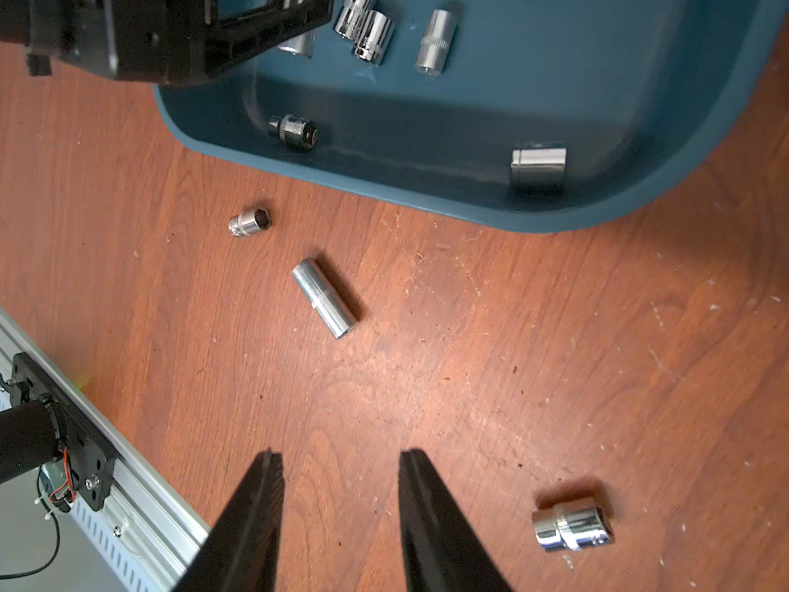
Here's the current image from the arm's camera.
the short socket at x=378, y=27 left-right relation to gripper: right
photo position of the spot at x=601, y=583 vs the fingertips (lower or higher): lower
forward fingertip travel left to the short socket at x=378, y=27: 16 cm
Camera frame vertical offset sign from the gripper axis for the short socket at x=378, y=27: up
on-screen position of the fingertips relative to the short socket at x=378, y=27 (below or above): below
